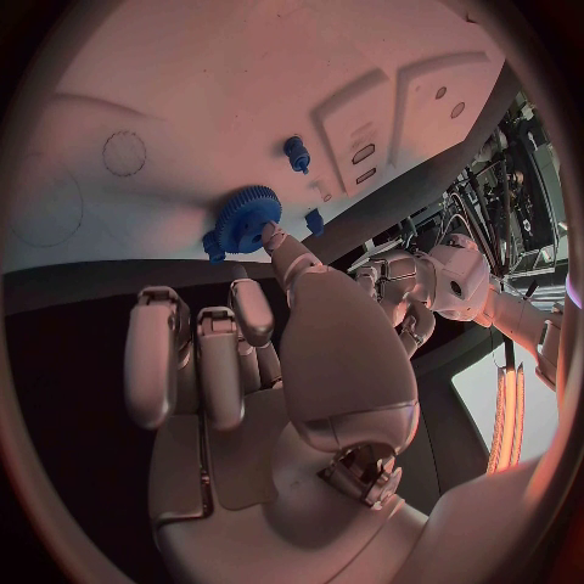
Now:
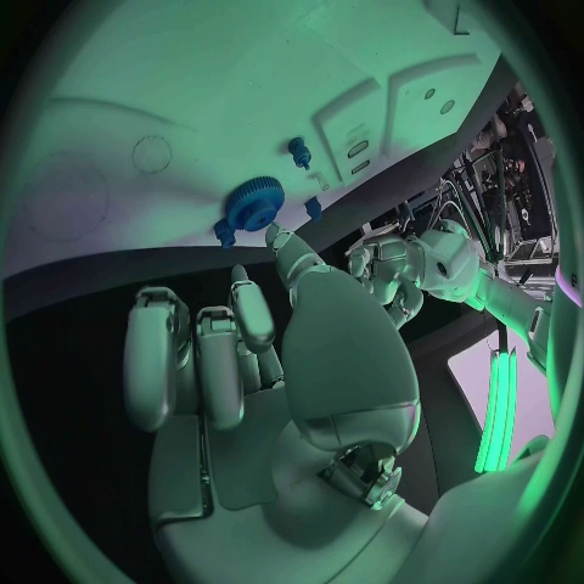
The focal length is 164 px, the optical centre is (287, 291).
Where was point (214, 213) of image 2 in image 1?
[201, 224]
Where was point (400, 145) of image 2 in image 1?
[409, 152]
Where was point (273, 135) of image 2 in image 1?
[265, 132]
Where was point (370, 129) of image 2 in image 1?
[377, 131]
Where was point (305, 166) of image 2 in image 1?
[304, 169]
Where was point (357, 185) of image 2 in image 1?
[362, 197]
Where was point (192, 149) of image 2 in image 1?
[169, 147]
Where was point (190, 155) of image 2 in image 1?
[167, 154]
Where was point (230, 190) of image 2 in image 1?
[217, 197]
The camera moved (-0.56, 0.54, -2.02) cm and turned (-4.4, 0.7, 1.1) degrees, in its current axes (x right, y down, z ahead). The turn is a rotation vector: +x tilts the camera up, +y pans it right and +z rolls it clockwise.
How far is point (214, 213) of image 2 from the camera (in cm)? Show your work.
Same point in image 1: (201, 224)
Lens distortion: too large to triangulate
Depth by eye: about 13.9 cm
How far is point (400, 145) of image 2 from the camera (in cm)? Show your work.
Same point in image 1: (409, 152)
Lens distortion: too large to triangulate
Depth by eye: about 14.0 cm
